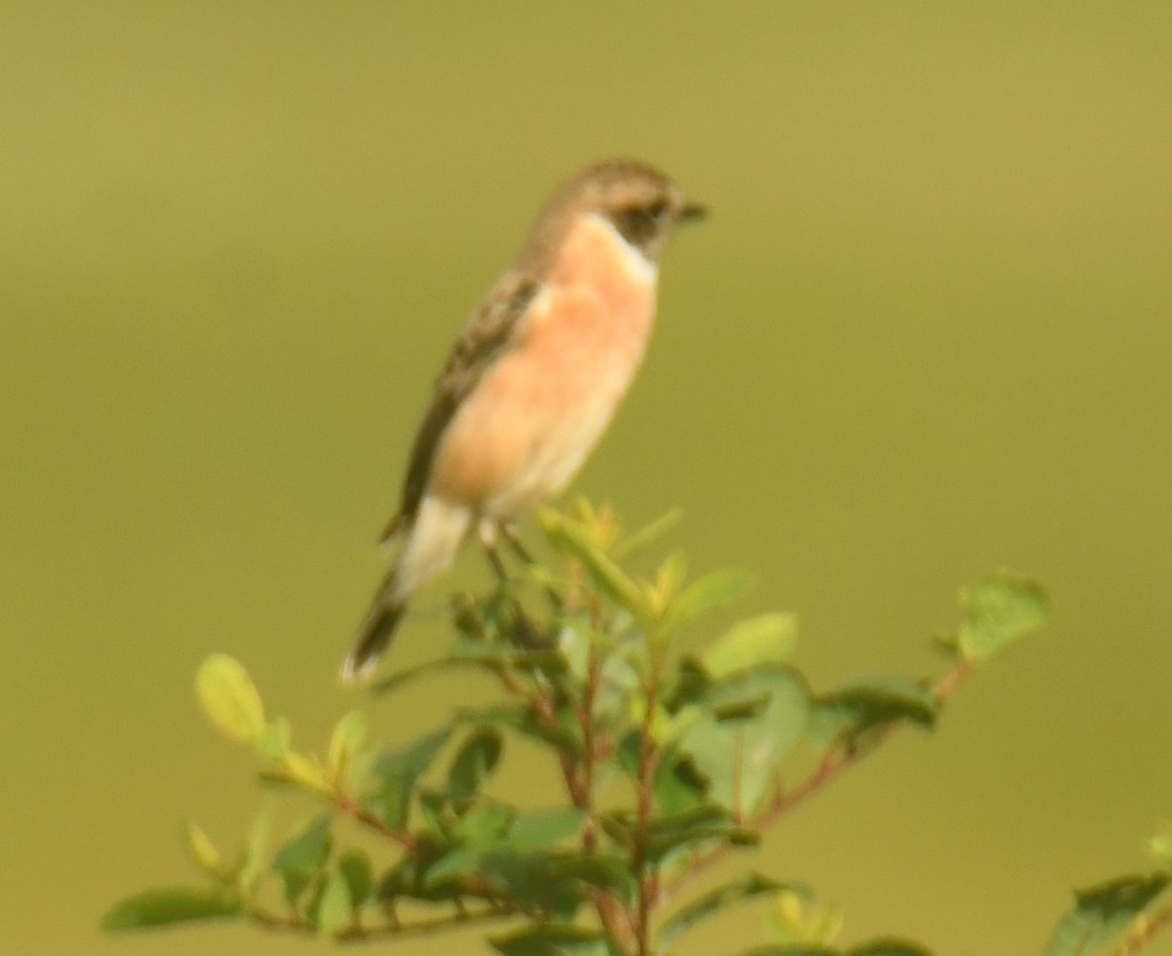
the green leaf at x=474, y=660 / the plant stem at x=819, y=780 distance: 8.3 centimeters.
